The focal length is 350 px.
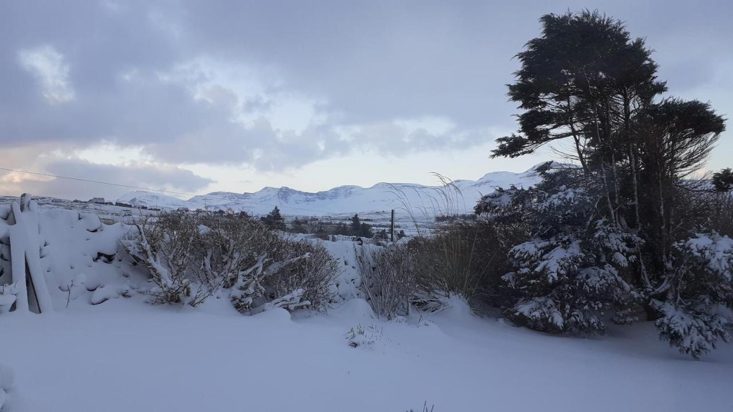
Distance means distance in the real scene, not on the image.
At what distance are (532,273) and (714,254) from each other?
93.4 inches

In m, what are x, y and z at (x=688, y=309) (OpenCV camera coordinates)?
(4.82, 1.55, 5.21)

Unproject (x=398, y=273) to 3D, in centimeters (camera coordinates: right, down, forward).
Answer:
(65, 138, 707)

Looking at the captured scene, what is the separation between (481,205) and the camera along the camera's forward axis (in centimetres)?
764

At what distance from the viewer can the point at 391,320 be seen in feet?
21.4

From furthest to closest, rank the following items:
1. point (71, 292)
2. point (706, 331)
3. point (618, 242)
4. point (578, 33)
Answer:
point (578, 33), point (618, 242), point (706, 331), point (71, 292)

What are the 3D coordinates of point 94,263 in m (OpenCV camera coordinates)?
(-3.46, 0.73, 4.44)

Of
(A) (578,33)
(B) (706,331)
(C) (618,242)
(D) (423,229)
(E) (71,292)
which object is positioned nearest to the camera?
(E) (71,292)

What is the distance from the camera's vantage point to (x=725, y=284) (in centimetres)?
486

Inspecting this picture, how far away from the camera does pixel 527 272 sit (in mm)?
6266

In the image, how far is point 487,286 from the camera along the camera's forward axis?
8.05m

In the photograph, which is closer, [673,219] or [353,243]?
[673,219]

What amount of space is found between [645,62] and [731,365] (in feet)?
17.2

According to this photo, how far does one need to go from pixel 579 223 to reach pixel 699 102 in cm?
279

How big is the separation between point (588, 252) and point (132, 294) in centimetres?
692

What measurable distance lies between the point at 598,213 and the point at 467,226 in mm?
2765

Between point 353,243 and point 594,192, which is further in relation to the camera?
point 353,243

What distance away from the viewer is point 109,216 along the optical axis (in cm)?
535

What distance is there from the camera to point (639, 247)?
6113mm

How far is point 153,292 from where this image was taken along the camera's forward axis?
13.9 ft

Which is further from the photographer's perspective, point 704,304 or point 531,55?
point 531,55

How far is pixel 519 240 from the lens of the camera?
7.40 meters

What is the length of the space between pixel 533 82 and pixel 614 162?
2317mm
